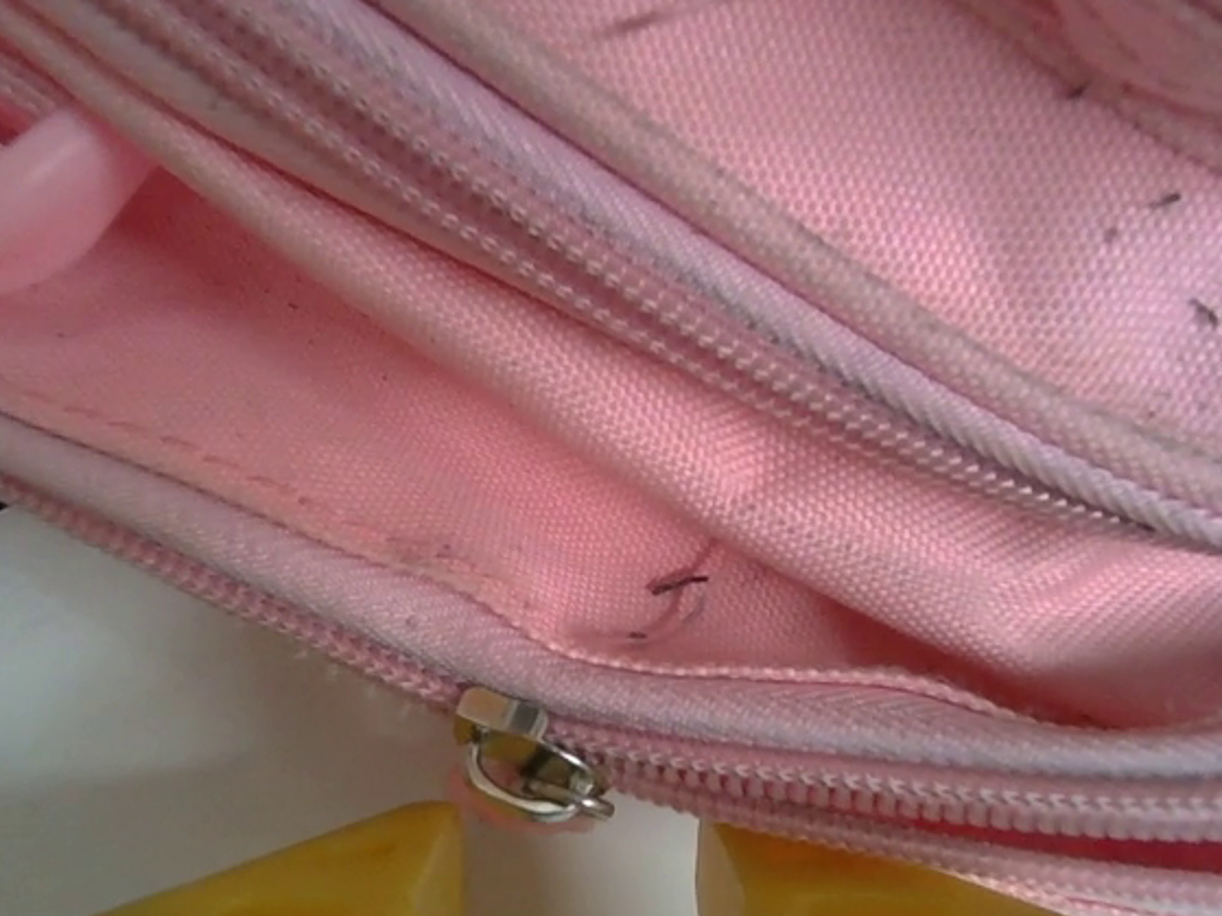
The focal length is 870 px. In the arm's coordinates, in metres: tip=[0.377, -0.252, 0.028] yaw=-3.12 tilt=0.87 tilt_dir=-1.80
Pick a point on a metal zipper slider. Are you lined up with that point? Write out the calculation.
Metal zipper slider: at (525, 774)
Where the gripper would land, going straight down: (543, 847)
Error right in the image: about -0.010 m
Error up in the image: about 0.006 m
Image right, in the arm's axes = (cos(yaw), sin(yaw)) = (cos(-3.12), sin(-3.12)) = (-1.000, -0.022)
Image up, in the arm's axes = (-sin(yaw), cos(yaw)) = (0.022, -1.000)
Move = error right * image right + error up * image up = -0.010 * (-1.000, -0.022) + 0.006 * (0.022, -1.000) = (0.010, -0.006) m
New position = tip + move = (0.377, -0.252) + (0.010, -0.006) = (0.387, -0.258) m
Distance to move = sqrt(0.010^2 + (-0.006)^2) = 0.012 m
Lined up (within 0.02 m)? 0.012 < 0.02, so yes
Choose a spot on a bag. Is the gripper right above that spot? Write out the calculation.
Bag: at (755, 388)
Where the gripper would land, going straight down: (543, 847)
Error right in the image: about 0.002 m
Error up in the image: about 0.033 m
Image right, in the arm's axes = (cos(yaw), sin(yaw)) = (cos(-3.12), sin(-3.12)) = (-1.000, -0.022)
Image up, in the arm's axes = (-sin(yaw), cos(yaw)) = (0.022, -1.000)
Move = error right * image right + error up * image up = 0.002 * (-1.000, -0.022) + 0.033 * (0.022, -1.000) = (-0.001, -0.033) m
New position = tip + move = (0.377, -0.252) + (-0.001, -0.033) = (0.376, -0.285) m
Distance to move = sqrt((-0.001)^2 + (-0.033)^2) = 0.033 m
Lined up (within 0.02 m)? 0.033 >= 0.02, so no
